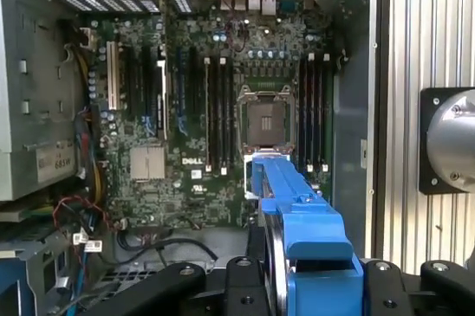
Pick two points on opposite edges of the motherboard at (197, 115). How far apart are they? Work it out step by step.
Real span ≈ 30.9 cm
Opposite edges: (100, 121), (332, 109)
Apparent span = √((332 - 100)² + (121 - 109)²) = 232 px
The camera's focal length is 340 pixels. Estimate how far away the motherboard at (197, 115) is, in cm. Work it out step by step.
Distance = focal length × real span / apparent span = 340 × 30.9 / 232 = 45.3 cm
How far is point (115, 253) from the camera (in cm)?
48.1
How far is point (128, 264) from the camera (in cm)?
48.4
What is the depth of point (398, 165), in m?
0.524
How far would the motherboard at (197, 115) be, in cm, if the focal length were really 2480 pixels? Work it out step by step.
Distance = focal length × real span / apparent span = 2480 × 30.9 / 232 = 330.3 cm
